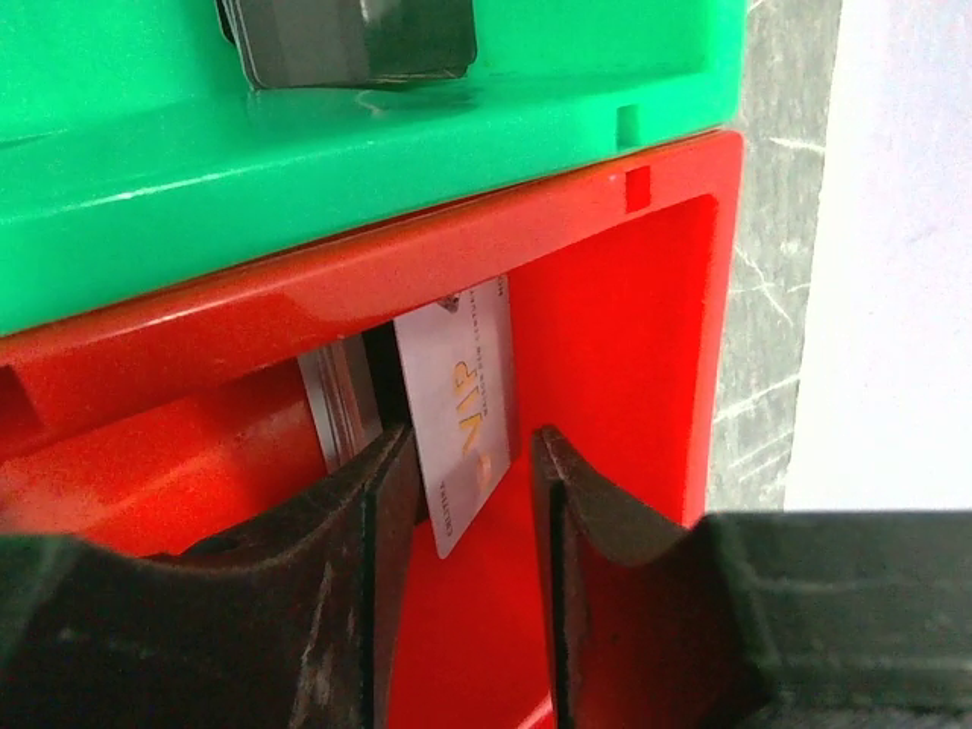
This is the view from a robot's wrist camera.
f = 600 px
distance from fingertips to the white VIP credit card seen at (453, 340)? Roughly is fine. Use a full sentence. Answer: The separation between the fingertips and the white VIP credit card seen at (453, 340) measures 0.02 meters.
